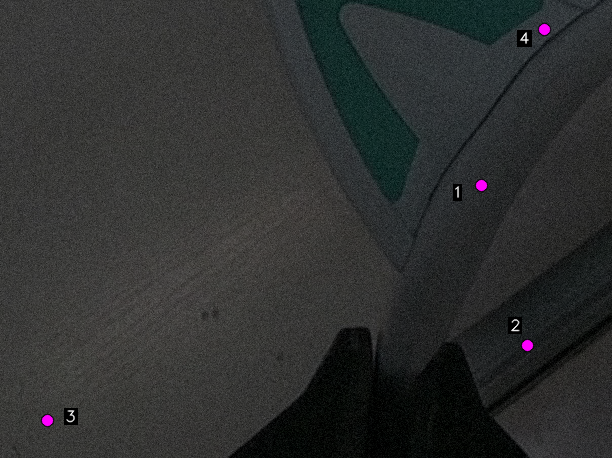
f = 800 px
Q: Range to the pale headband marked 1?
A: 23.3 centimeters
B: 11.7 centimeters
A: B
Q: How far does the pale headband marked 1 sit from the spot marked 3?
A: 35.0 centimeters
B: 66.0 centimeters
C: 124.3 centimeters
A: A
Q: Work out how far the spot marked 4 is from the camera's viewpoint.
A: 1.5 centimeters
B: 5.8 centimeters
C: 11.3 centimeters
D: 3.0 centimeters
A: C
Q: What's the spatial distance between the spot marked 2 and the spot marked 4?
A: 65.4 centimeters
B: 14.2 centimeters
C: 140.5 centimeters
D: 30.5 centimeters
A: D
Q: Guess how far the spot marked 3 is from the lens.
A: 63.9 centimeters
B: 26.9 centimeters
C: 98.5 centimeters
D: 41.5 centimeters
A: D
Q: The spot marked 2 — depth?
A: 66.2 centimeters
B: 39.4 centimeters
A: B
